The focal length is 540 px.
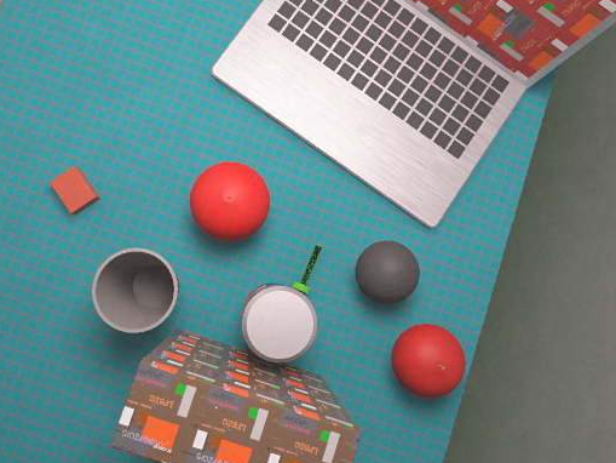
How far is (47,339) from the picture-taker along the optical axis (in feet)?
1.853

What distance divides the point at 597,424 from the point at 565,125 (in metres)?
0.725

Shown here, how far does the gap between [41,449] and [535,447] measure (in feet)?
2.817

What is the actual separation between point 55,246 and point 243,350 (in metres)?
0.230

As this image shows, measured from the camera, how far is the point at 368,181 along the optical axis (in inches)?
23.81

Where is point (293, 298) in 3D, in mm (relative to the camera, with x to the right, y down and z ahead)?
(-13, 58, 476)

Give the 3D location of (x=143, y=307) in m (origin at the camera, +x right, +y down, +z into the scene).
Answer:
(-0.173, 0.079, 0.567)

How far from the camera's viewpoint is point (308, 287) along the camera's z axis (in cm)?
58.4

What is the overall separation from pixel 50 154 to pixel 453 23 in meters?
0.469

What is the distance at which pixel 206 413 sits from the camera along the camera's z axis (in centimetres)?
37.4

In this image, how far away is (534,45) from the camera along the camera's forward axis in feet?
1.889

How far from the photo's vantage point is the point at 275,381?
468 millimetres

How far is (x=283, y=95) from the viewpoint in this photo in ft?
1.971

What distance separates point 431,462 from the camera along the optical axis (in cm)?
60.3
